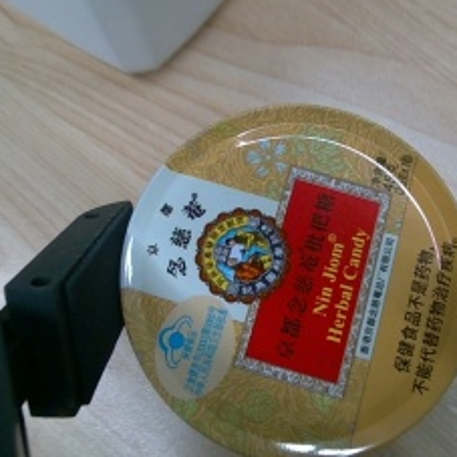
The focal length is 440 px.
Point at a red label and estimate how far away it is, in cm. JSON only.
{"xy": [305, 319], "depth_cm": 8.1}
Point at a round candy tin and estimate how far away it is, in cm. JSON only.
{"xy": [300, 292], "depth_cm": 8.2}
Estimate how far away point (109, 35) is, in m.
0.125
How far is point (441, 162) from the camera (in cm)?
14.1
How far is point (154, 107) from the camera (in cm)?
14.8
